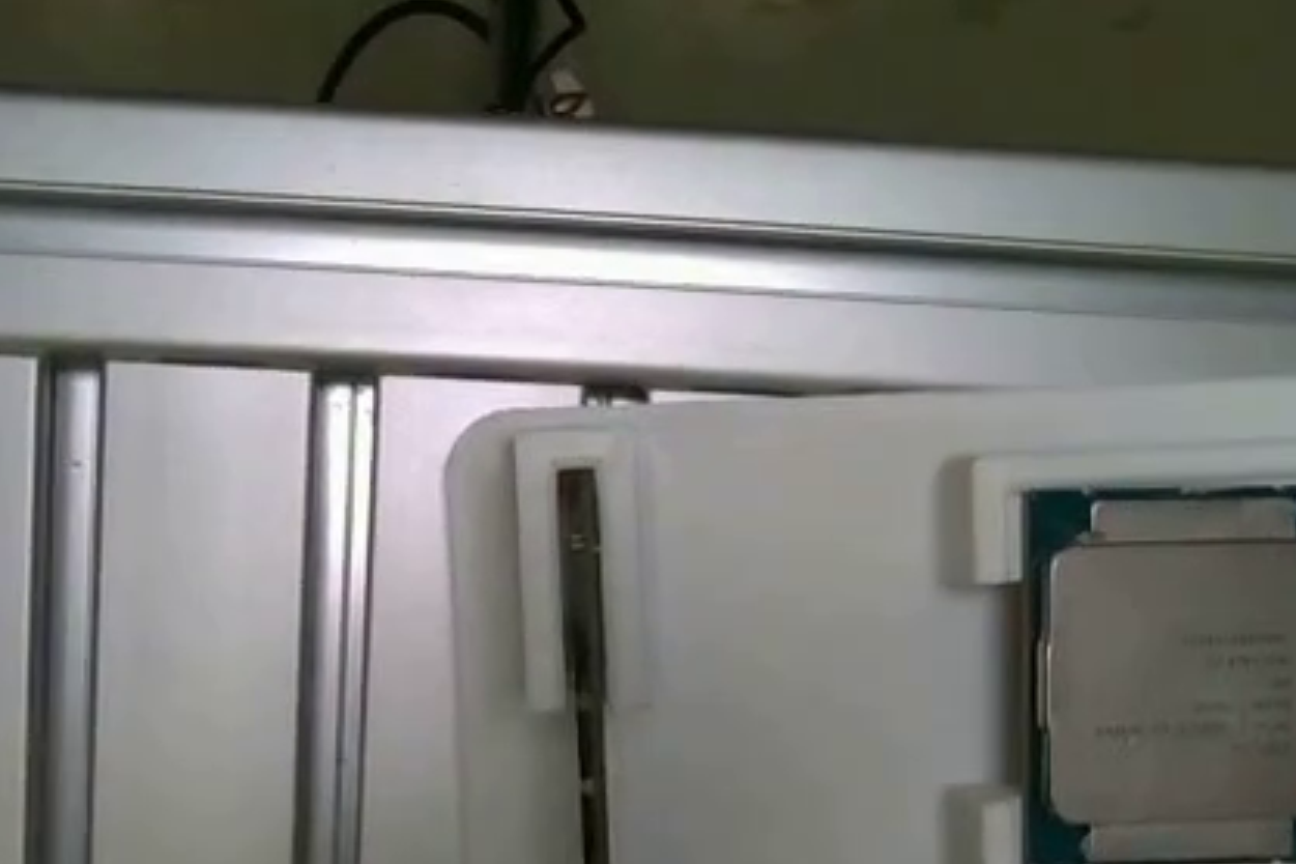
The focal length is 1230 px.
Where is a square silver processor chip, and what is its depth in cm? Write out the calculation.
Location: (1201, 660)
Edges: (1198, 542), (1198, 818)
Span in pixels = 818 − 542 = 276 px
Physical span ≈ 3.7 cm
Depth = focal length × physical span ÷ span in pixels = 1230 × 3.7 ÷ 276 = 16.5 cm
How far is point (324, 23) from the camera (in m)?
1.007
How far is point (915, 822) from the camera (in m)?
0.174
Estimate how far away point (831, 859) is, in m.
0.174
